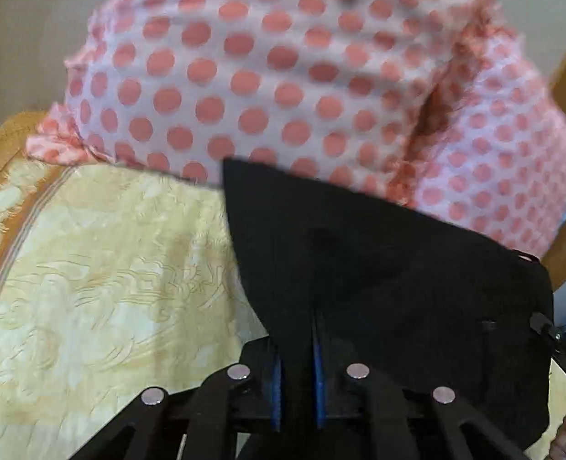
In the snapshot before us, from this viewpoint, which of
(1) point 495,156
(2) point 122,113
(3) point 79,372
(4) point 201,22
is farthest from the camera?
(1) point 495,156

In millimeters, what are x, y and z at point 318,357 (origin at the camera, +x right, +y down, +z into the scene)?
(12, 43, 88)

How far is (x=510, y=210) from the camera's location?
0.324 m

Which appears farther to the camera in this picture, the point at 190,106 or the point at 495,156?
the point at 495,156

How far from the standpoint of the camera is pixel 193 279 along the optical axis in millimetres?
215

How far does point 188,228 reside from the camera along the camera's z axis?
0.821 feet

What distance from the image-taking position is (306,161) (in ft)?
0.946

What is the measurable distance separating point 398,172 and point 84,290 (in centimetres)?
38.1

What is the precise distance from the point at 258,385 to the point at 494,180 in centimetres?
41.2

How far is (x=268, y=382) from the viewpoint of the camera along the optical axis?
0.258ft

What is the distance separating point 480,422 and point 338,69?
297 mm

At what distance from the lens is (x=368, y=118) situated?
28.4cm

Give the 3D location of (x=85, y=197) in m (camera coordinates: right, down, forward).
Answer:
(-0.197, -0.035, 0.227)

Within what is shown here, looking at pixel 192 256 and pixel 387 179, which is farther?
pixel 387 179

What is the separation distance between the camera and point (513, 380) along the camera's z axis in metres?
0.147

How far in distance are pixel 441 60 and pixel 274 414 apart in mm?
394

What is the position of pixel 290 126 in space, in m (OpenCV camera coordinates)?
(0.007, -0.104, 0.270)

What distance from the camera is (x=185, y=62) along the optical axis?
8.78 inches

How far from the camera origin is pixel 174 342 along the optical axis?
0.171 m

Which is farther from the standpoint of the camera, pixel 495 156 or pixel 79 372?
pixel 495 156

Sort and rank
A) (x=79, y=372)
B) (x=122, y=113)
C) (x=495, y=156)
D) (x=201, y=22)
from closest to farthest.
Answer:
(x=79, y=372) → (x=201, y=22) → (x=122, y=113) → (x=495, y=156)

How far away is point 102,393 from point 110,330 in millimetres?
46

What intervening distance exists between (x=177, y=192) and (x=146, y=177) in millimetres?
43
